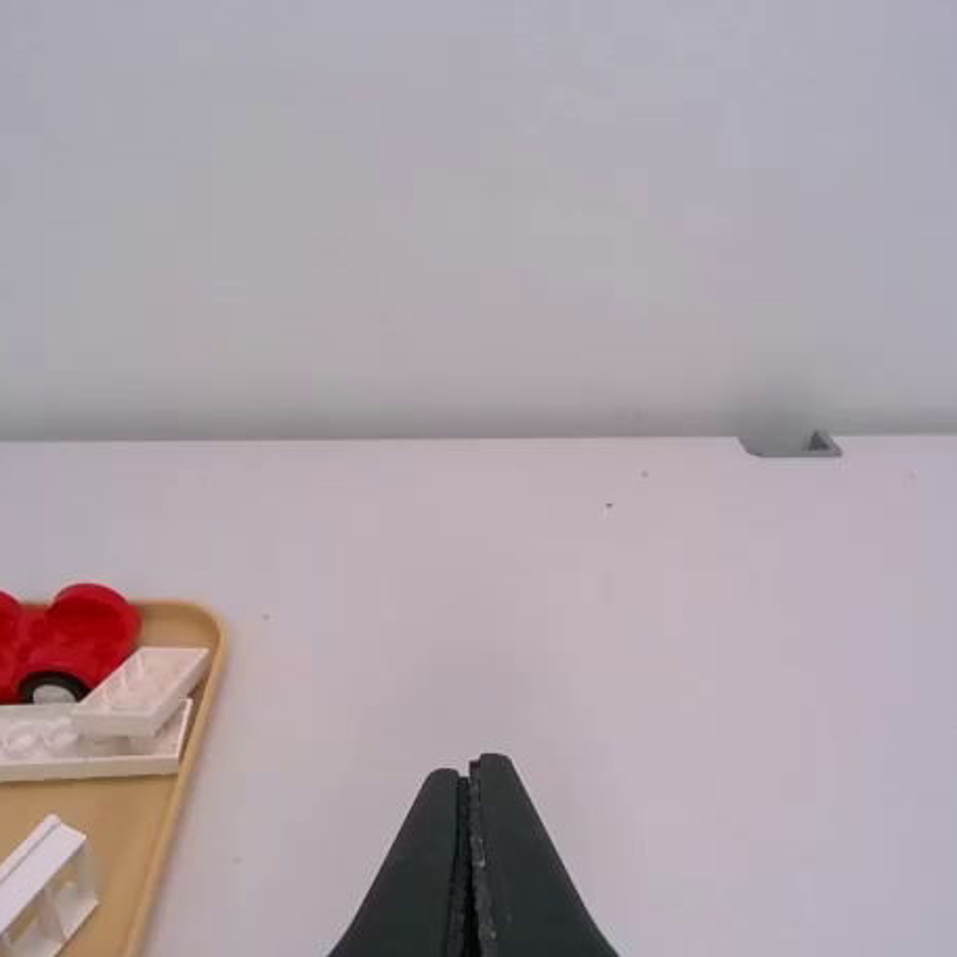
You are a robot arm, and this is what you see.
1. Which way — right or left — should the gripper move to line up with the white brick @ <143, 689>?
left
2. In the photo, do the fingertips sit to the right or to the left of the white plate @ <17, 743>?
right
